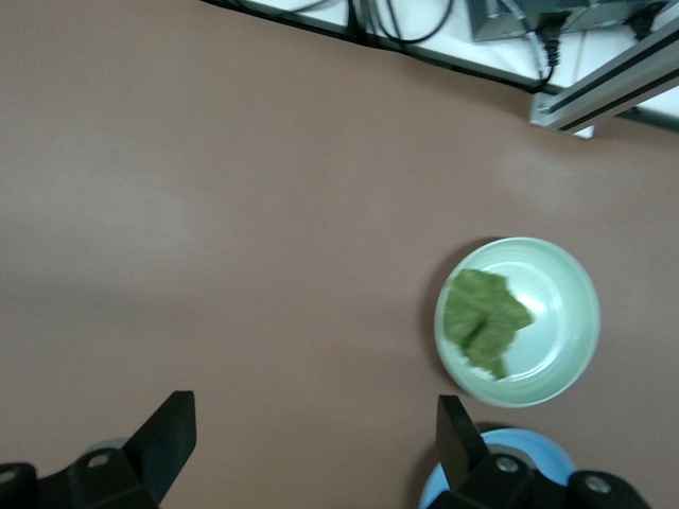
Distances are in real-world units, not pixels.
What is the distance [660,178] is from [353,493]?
0.55 m

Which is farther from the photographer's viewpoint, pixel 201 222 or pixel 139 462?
pixel 201 222

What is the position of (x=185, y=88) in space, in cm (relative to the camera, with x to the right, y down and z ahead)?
(-17.8, -19.3, 46.2)

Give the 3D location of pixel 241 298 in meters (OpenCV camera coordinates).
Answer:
(-0.115, 0.045, 0.468)

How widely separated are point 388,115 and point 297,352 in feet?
0.98

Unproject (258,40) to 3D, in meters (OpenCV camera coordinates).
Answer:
(-0.097, -0.252, 0.471)

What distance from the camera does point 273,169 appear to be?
47.2 centimetres

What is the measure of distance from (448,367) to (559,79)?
0.38m

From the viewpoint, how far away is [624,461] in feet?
1.69

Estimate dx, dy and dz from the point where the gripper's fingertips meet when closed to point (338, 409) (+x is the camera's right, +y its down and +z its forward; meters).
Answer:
(0.006, 0.114, 0.314)

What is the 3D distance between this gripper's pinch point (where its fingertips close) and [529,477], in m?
0.09

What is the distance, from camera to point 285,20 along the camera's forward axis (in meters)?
0.48

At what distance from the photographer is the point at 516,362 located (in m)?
0.49

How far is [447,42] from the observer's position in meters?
0.48

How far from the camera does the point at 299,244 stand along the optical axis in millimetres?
475

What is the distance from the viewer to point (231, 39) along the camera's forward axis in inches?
18.43

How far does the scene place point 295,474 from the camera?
472mm

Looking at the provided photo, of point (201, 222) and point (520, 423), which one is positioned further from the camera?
point (520, 423)

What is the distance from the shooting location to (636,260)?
520mm

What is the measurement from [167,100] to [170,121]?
0.080 ft

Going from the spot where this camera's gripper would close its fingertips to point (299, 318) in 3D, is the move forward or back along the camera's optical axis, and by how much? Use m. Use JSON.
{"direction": "forward", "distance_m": 0.310}

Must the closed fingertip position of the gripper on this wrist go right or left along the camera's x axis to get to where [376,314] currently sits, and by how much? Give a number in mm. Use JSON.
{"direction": "right", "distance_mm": 49}

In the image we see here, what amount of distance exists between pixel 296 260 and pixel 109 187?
0.22 m
